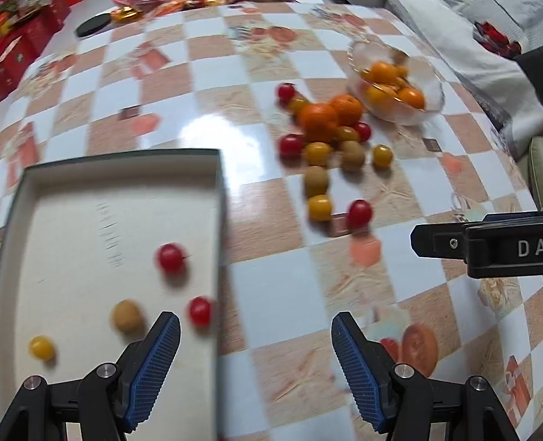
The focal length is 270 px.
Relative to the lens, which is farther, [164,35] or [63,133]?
[164,35]

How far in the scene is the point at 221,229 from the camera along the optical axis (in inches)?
7.83

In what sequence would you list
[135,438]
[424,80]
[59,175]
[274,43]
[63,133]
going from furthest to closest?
1. [274,43]
2. [424,80]
3. [63,133]
4. [59,175]
5. [135,438]

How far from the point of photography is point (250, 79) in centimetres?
29.1

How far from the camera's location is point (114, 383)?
0.062 meters

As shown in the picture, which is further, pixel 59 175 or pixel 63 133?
pixel 63 133

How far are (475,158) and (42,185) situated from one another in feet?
1.692

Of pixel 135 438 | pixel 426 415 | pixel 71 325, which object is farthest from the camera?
pixel 71 325

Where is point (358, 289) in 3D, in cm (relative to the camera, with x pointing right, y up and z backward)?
(7.0, -5.4, -20.8)

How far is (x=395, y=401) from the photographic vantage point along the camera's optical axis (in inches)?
2.44

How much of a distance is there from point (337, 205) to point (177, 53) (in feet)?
0.960

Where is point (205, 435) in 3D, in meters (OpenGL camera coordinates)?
(-0.047, -0.157, -0.152)

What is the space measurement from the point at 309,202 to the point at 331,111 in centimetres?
9.4

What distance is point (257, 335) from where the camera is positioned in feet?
0.617

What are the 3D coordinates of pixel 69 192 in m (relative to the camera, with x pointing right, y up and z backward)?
(-0.195, 0.032, -0.213)

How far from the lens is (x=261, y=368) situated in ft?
0.586

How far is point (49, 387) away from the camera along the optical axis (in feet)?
0.179

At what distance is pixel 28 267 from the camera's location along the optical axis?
0.594 ft

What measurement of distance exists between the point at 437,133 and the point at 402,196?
130 millimetres

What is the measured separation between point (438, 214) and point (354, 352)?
0.725 ft

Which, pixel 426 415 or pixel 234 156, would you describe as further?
pixel 234 156

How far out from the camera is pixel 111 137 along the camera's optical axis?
0.808ft

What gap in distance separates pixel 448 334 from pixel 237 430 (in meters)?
0.200
